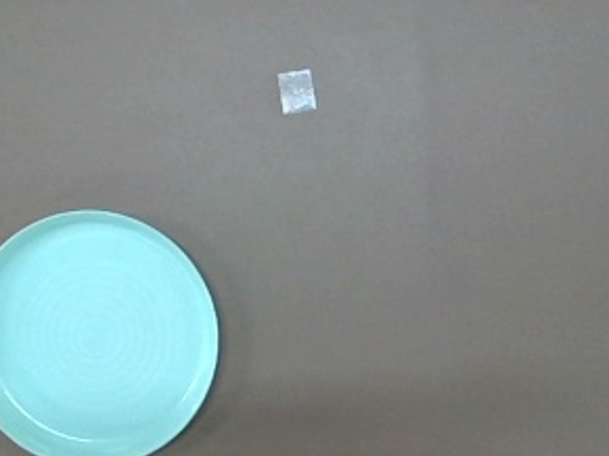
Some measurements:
Is the surface at (233,206) in excess of 100cm from the lens?
[A] No [B] Yes
=> A
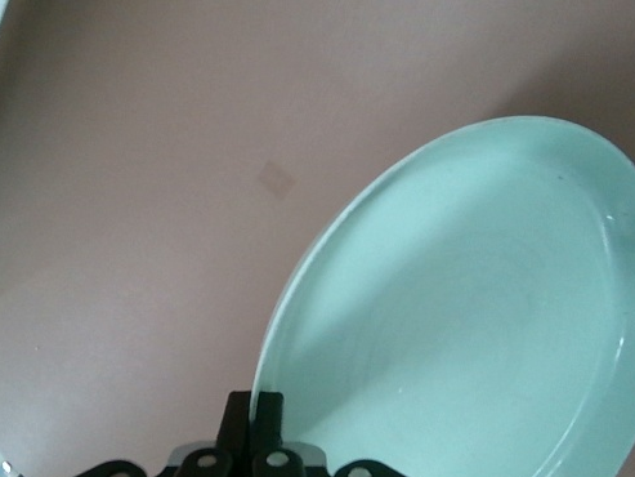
Is the surface at (115,137) in excess of 70cm from the lens?
[A] No [B] Yes
=> A
